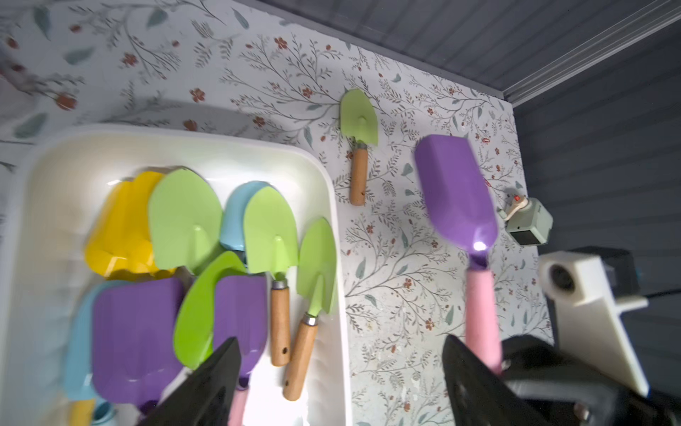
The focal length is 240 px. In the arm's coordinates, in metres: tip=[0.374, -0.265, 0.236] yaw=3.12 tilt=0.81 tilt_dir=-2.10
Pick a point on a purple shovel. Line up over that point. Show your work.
Purple shovel: at (239, 290)
Going straight down, the gripper lands at: (261, 299)
Error right in the picture: about -0.023 m
Error up in the picture: about 0.011 m
Picture right, in the arm's axes = (cos(yaw), sin(yaw)) = (cos(3.12), sin(3.12)) = (-1.000, 0.022)
Picture up, in the arm's axes = (-sin(yaw), cos(yaw)) = (-0.022, -1.000)
Move = error right * picture right + error up * picture up = -0.023 * (-1.000, 0.022) + 0.011 * (-0.022, -1.000) = (0.023, -0.012) m
Target = tip + move = (0.374, -0.265) + (0.023, -0.012) = (0.397, -0.277) m
Distance to move = sqrt(0.023^2 + (-0.012)^2) = 0.026 m
Lined up before moving (within 0.02 m)? 0.026 >= 0.02, so no
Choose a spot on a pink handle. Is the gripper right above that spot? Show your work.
Pink handle: at (483, 342)
Going straight down, the gripper lands at: (261, 299)
Error right in the picture: about 0.118 m
Error up in the picture: about -0.017 m
Picture right, in the arm's axes = (cos(yaw), sin(yaw)) = (cos(3.12), sin(3.12)) = (-1.000, 0.022)
Picture up, in the arm's axes = (-sin(yaw), cos(yaw)) = (-0.022, -1.000)
Move = error right * picture right + error up * picture up = 0.118 * (-1.000, 0.022) + (-0.017) * (-0.022, -1.000) = (-0.118, 0.020) m
Target = tip + move = (0.374, -0.265) + (-0.118, 0.020) = (0.256, -0.245) m
Distance to move = sqrt((-0.118)^2 + 0.020^2) = 0.120 m
Lined up (within 0.02 m)? 0.120 >= 0.02, so no
